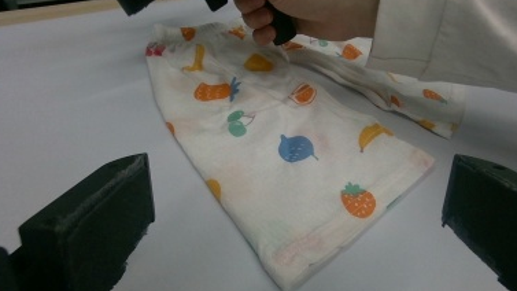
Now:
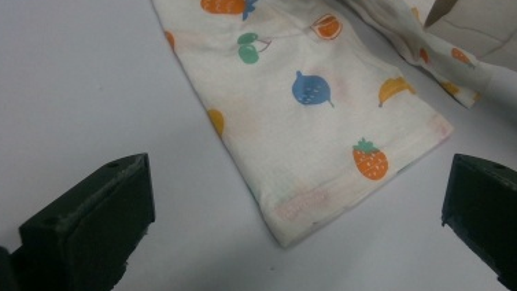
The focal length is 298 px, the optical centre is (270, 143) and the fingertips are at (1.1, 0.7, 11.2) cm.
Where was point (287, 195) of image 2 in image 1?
[283, 243]
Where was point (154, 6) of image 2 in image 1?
[157, 103]
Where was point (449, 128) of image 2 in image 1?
[430, 160]
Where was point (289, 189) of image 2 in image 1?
[284, 238]
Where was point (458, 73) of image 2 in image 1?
[431, 110]
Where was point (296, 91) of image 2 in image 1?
[282, 152]
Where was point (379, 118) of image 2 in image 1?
[361, 162]
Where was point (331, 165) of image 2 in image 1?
[321, 211]
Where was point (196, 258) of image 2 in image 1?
out of view
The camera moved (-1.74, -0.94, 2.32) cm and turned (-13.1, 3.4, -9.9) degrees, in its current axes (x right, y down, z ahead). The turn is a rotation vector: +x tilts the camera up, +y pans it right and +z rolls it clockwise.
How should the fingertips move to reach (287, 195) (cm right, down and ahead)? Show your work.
In image 1: (283, 243)
Lens distortion: small
Without the rotation = (283, 243) rotated by (13.1, -3.4, 9.9) degrees = (254, 171)
Shift in x = 254 - 287 = -33 px
Pixels from centre = 254 - 270 = -16 px
Depth = (focal length * move right - pixels from centre * move ahead) / shift = (298 * (-1.74) - (-16) * 2.32) / (-33) = (-518.52 - (-37.12)) / (-33) = -481.4 / (-33) = 14.6 cm
Right of the camera = (x - centre x) * depth / focal length = (287 - 270) * 14.6 / 298 = 0.8 cm
Down from the camera = (y - centre y) * depth / focal length = (195 - 143) * 14.6 / 298 = 2.5 cm
Offset = (right, down, depth) - fingertips = (0.8, 2.5, 14.6) - (1.1, 0.7, 11.2) = (-0.3, 1.8, 3.4) cm
Would closing now pinch that exact spot? no
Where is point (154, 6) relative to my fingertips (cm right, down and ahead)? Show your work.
In image 1: (157, 103)
Lens distortion: small
Without the rotation = (157, 103) rotated by (13.1, -3.4, 9.9) degrees = (143, 6)
Shift in x = 143 - 154 = -11 px
Pixels from centre = 143 - 270 = -127 px
Depth = (focal length * move right - pixels from centre * move ahead) / shift = (298 * (-1.74) - (-127) * 2.32) / (-11) = (-518.52 - (-294.64)) / (-11) = -223.88 / (-11) = 20.4 cm
Right of the camera = (x - centre x) * depth / focal length = (154 - 270) * 20.4 / 298 = -7.9 cm
Down from the camera = (y - centre y) * depth / focal length = (6 - 143) * 20.4 / 298 = -9.4 cm
Offset = (right, down, depth) - fingertips = (-7.9, -9.4, 20.4) - (1.1, 0.7, 11.2) = (-9.0, -10.1, 9.2) cm
Would closing now pinch that exact spot? no
